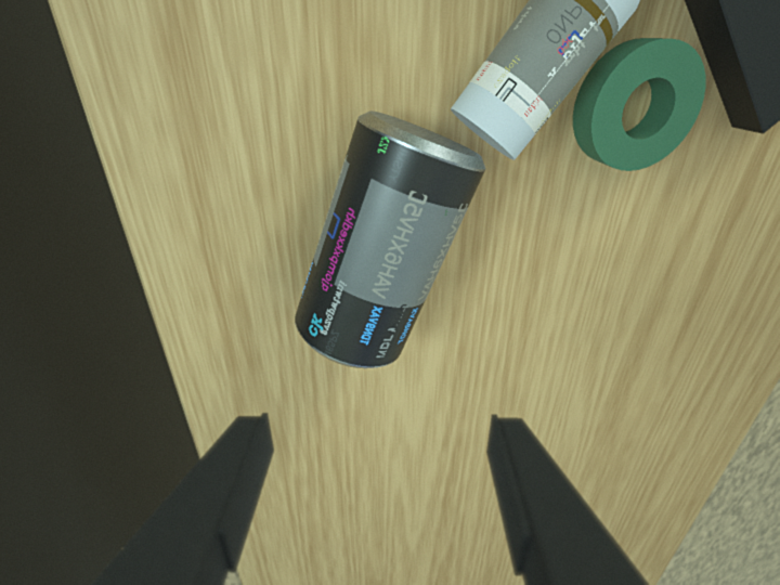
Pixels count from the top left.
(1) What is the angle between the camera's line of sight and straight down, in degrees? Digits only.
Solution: 33
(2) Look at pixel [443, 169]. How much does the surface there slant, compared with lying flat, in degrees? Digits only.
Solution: 3
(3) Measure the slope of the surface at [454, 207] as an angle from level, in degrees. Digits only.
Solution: 30
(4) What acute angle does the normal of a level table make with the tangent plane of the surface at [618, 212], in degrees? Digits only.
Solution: 90
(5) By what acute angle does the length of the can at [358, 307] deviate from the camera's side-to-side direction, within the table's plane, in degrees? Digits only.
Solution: 69
